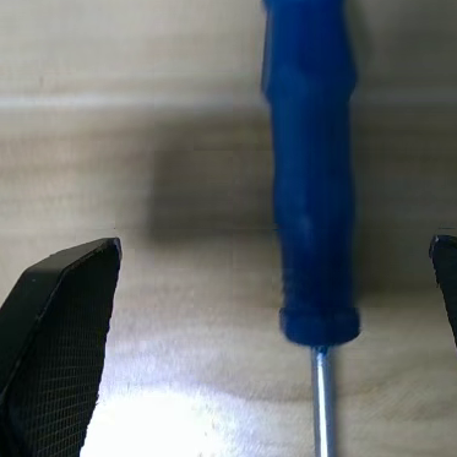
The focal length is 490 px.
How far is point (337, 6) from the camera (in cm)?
11.1
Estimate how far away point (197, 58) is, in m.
0.125
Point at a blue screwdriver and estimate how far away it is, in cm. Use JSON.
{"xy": [309, 150], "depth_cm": 10.8}
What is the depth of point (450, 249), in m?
0.094
